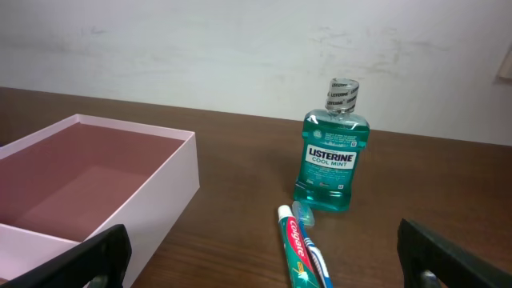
Prompt: Still short of the teal mouthwash bottle after the jaws advance 9cm straight ahead?
Response: Yep

Prompt: Give the two-axis move, ignoring depth, that centers the gripper on the toothpaste tube. Use a full sentence.
Response: The alignment correction needed for the toothpaste tube in the gripper's own frame is 4.6cm to the right and 14.9cm down.

Prompt: Tell me the distance between the camera and the toothpaste tube. Use a full sentence.
Response: The depth of the toothpaste tube is 26.2cm.

